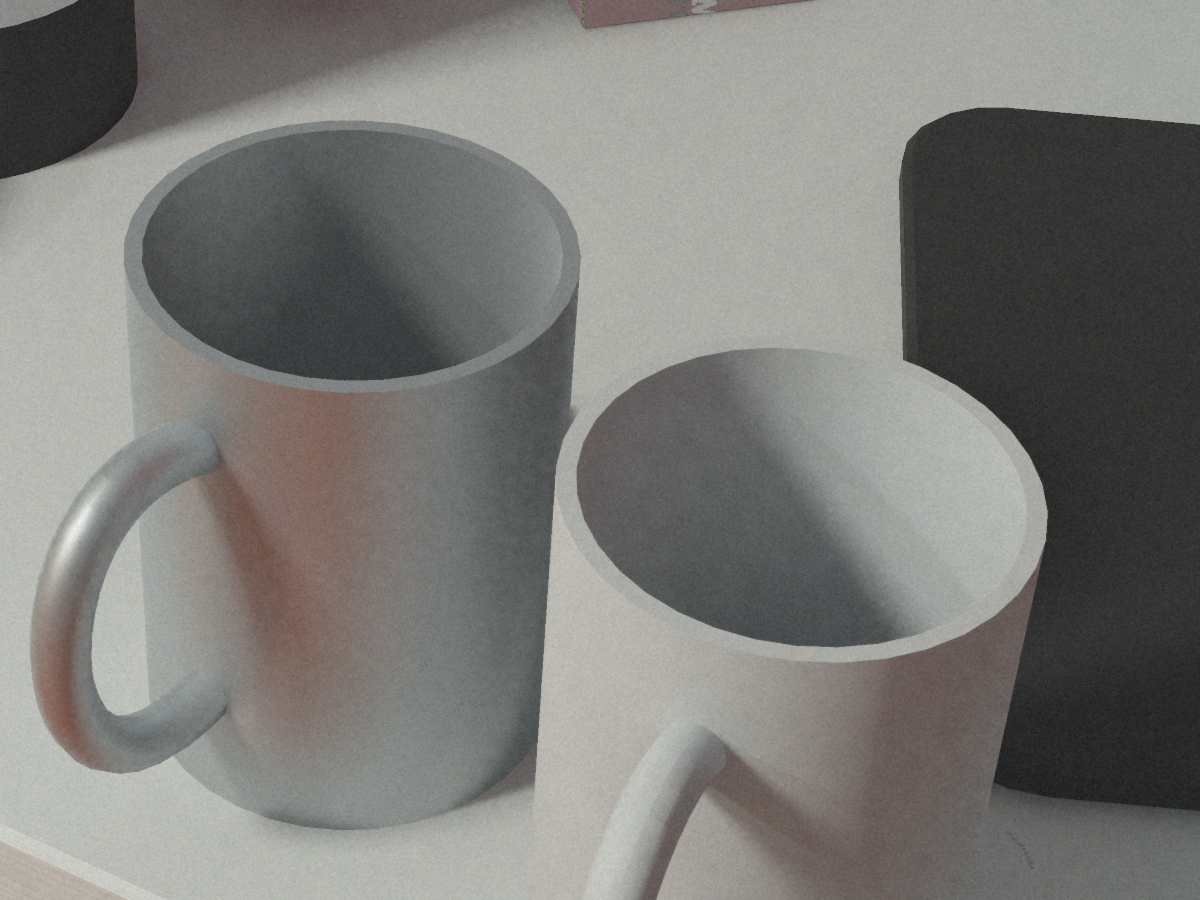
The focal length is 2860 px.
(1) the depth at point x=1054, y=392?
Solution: 60.7 centimetres
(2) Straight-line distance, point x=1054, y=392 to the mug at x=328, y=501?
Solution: 20.2 centimetres
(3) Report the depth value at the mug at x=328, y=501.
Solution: 46.4 centimetres
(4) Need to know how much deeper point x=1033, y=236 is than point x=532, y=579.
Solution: 14.9 centimetres
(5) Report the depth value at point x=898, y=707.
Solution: 40.4 centimetres
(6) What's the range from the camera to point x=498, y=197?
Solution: 50.2 centimetres
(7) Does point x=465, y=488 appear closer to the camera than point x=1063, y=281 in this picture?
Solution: yep
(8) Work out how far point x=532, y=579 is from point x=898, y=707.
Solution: 11.1 centimetres
